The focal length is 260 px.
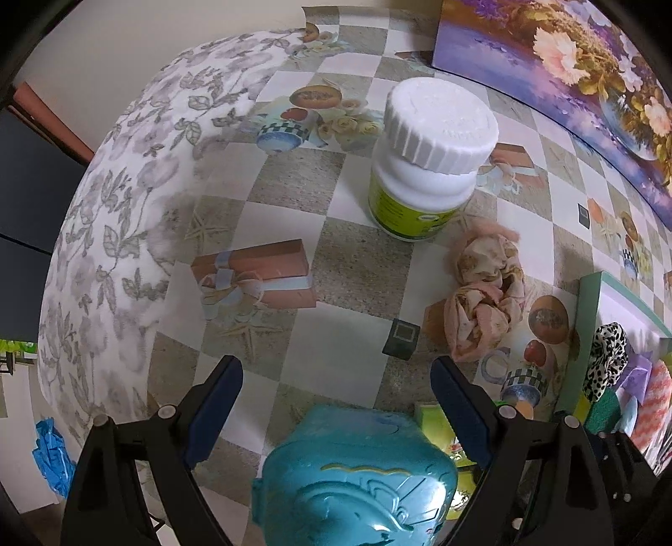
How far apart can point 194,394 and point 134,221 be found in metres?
0.224

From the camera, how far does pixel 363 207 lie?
182 mm

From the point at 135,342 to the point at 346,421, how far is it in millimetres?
195

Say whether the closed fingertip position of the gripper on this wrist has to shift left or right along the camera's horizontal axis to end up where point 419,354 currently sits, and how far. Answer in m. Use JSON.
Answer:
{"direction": "right", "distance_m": 0.057}

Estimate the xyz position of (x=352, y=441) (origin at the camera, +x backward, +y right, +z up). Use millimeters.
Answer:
(-89, 7, -61)

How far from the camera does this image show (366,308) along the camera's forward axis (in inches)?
6.68

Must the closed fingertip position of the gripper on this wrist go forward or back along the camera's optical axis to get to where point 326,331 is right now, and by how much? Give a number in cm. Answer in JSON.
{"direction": "forward", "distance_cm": 3.8}

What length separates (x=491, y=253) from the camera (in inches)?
5.63

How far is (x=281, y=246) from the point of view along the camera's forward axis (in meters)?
0.181

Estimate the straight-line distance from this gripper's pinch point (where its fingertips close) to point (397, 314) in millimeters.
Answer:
59

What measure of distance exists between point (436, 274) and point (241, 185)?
169mm

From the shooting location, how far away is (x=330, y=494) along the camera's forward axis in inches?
2.83

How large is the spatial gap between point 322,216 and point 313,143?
0.074 metres

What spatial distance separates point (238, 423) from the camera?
0.162 meters

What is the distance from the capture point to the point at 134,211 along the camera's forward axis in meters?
0.202

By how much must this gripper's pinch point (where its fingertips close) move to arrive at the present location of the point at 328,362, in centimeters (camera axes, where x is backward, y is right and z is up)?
(-3.5, -0.4, -1.4)

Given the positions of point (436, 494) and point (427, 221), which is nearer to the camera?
point (436, 494)

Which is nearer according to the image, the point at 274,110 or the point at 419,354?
the point at 419,354

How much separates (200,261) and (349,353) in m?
0.135

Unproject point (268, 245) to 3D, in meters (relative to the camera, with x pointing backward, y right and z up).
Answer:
(-0.182, -0.049, 0.031)

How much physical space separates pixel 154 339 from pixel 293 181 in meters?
0.176

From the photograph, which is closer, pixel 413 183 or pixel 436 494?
pixel 436 494

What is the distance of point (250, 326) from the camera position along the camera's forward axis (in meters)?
0.173

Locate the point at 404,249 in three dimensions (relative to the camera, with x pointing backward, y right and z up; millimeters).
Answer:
(-175, 49, 28)

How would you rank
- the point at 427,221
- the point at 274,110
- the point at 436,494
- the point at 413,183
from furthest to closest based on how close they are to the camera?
1. the point at 274,110
2. the point at 427,221
3. the point at 413,183
4. the point at 436,494

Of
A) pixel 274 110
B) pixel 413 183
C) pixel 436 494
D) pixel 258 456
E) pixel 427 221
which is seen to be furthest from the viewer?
pixel 274 110

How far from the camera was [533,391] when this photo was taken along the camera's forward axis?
148 mm
